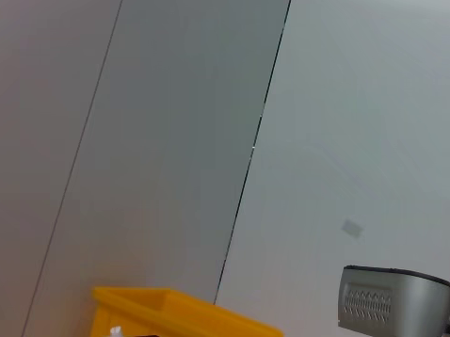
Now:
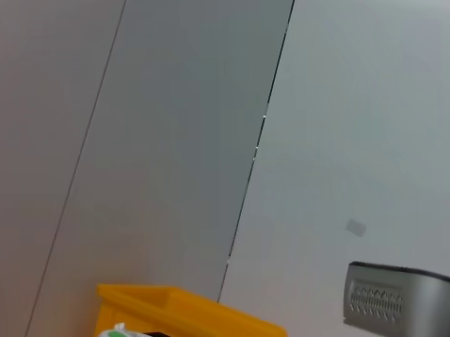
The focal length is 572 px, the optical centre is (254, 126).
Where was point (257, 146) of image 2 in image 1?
[254, 146]
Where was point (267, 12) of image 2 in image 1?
[264, 13]
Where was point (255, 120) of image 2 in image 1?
[251, 120]
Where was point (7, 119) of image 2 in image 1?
[2, 121]
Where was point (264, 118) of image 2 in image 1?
[260, 117]
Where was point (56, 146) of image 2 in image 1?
[51, 148]
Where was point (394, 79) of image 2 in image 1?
[391, 80]
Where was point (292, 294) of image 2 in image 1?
[288, 295]
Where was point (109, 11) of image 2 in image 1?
[105, 13]
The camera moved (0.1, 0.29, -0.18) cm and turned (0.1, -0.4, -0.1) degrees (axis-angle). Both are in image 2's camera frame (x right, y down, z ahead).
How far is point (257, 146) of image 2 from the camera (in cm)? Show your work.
Match in image 1: (254, 146)
Lens distortion: small
With the camera's turn undone = (254, 146) rotated by (-0.1, 0.4, 0.1) degrees = (258, 147)
Disparity in x = 258 - 257 = 1 px, too small to triangulate
Estimated depth ≈ 100.5 cm
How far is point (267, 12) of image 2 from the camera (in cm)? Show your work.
Match in image 1: (264, 13)
Lens distortion: small
With the camera's turn undone = (264, 13) rotated by (-0.1, 0.4, 0.1) degrees = (268, 14)
Disparity in y = 14 - 12 = 2 px, too small to triangulate
Estimated depth ≈ 96.4 cm
